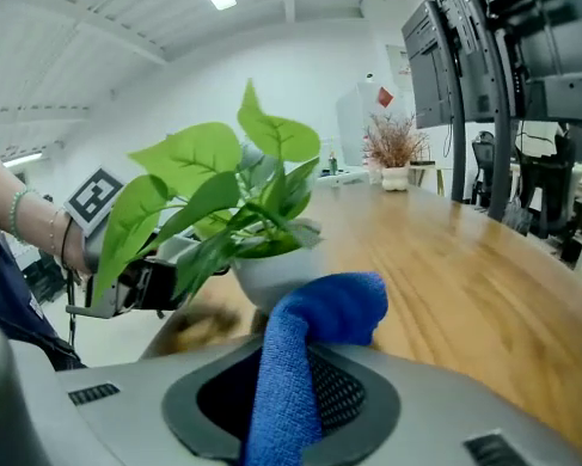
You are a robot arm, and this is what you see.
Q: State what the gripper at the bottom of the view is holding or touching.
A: The gripper is holding a blue cloth.
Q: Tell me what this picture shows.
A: A wrist-level view shows a blue cloth in front of a leafy green plant in a white pot, with a long wooden table, monitors and a white-walled room behind, and a person's arm at the left.
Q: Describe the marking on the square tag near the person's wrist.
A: The square tag has a blocky black-and-white pattern, like a fiducial marker.
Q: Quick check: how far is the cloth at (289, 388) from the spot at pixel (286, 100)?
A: 2365 millimetres
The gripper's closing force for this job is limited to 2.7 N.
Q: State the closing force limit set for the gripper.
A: The closing force limit is 2.7 N.
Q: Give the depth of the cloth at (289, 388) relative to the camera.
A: 62 millimetres
